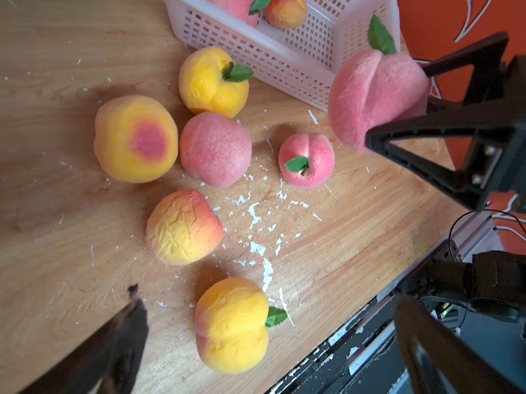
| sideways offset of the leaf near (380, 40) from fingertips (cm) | right by 10 |
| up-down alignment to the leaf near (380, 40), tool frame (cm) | up by 9 |
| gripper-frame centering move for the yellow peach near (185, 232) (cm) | left by 7, down by 5 |
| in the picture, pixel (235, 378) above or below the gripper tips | below |
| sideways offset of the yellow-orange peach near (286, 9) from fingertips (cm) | right by 3 |
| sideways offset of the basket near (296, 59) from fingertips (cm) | right by 4 |
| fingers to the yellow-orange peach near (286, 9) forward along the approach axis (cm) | 36 |
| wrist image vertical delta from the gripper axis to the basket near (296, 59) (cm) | up by 8 |
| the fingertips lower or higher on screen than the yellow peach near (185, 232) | lower |
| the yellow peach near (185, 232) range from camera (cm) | 21 |
